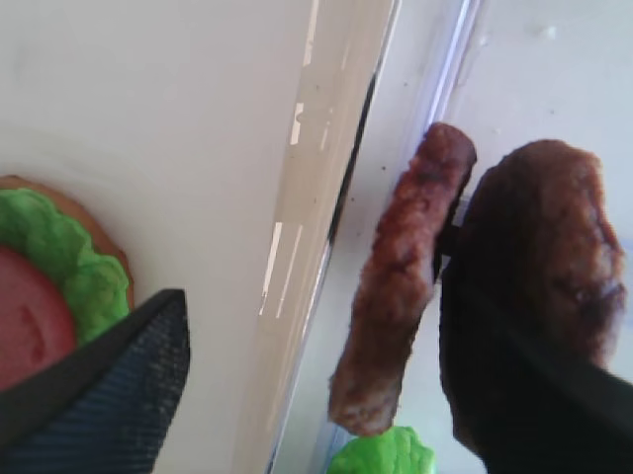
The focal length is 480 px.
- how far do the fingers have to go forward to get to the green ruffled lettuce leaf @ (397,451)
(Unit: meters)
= 0.041
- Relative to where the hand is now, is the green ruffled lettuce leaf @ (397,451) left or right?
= right
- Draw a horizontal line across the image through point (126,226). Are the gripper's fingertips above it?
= no
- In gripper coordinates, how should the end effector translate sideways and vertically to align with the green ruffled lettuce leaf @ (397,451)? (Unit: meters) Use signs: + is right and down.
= [0.032, 0.088]
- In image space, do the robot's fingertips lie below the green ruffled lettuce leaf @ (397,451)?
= no
